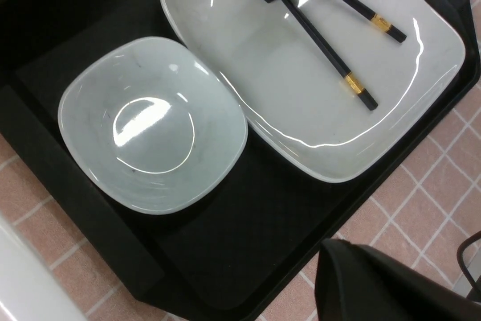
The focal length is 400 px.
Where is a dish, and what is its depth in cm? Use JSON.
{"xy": [151, 118], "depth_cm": 32.2}
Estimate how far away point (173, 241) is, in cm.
30.2
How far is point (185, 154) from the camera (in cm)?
32.0
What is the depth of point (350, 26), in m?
0.397
